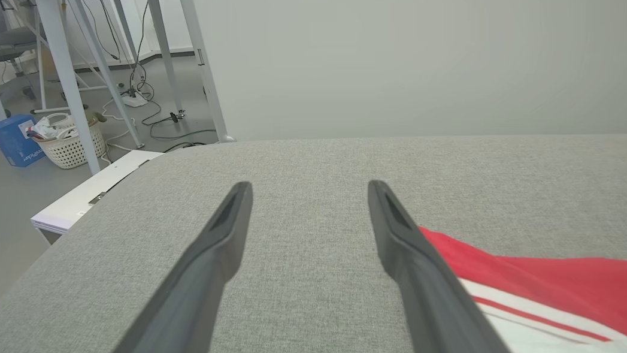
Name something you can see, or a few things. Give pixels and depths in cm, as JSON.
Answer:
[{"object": "pale wall", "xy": [424, 42], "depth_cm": 55.0}, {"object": "basket", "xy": [67, 144], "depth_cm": 113.9}]

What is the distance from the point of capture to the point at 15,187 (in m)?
1.153

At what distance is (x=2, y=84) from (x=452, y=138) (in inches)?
125.04

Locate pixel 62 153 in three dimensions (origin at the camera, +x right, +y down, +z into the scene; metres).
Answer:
(-1.059, -0.096, 1.154)

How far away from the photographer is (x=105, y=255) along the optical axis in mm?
277

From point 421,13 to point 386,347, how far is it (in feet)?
1.781

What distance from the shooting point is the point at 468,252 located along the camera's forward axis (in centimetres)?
23.5

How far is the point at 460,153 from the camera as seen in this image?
0.370 metres

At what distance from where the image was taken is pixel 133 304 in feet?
0.747

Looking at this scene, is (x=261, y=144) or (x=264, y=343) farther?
(x=261, y=144)

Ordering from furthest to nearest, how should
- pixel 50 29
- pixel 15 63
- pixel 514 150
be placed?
1. pixel 15 63
2. pixel 50 29
3. pixel 514 150

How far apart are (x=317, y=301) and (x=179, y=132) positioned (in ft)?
4.569

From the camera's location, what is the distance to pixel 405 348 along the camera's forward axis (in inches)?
7.43

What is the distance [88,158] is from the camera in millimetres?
989

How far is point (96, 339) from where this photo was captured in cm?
20.6

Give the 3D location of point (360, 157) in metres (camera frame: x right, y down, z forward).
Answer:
(0.061, -0.025, 0.377)

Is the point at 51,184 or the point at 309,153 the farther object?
the point at 51,184

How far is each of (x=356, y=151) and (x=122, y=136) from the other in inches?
56.81
